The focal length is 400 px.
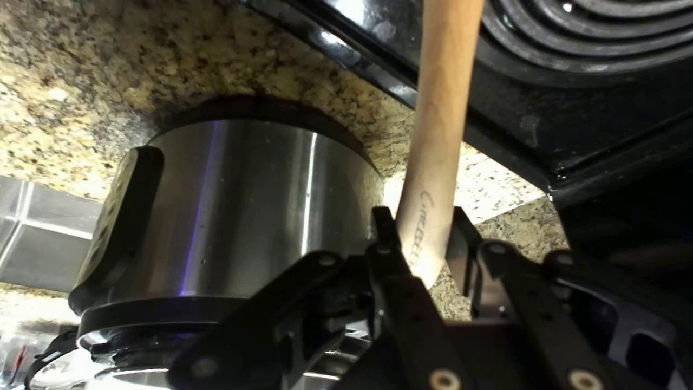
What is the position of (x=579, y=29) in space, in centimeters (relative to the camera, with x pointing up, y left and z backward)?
(8.5, -11.8, -20.3)

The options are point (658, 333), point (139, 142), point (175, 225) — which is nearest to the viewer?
point (658, 333)

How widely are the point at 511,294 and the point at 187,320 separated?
186 mm

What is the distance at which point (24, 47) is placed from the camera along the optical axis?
0.962 feet

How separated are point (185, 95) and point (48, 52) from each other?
0.098 meters

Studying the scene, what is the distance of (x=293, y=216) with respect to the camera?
27.1cm

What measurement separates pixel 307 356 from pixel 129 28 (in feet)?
0.901

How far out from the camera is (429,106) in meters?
0.150

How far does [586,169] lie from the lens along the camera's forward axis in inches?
12.54

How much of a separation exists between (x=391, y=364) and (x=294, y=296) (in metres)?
0.031

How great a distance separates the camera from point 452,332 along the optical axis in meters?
0.094

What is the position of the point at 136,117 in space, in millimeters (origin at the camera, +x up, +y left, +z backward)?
(71, 191, -357)

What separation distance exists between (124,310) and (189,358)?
0.185 m

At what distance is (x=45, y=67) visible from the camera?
31.0 centimetres

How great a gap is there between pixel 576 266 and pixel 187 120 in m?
0.285

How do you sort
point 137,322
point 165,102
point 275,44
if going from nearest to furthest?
point 137,322 → point 275,44 → point 165,102

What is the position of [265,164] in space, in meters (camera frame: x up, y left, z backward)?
(0.023, 0.060, -0.283)

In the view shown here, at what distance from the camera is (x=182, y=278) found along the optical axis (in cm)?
23.8

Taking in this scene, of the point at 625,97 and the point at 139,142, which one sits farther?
the point at 139,142

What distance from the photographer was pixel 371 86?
0.327 metres

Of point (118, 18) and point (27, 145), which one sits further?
point (27, 145)

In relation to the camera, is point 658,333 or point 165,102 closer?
point 658,333

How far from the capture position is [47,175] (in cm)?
43.9
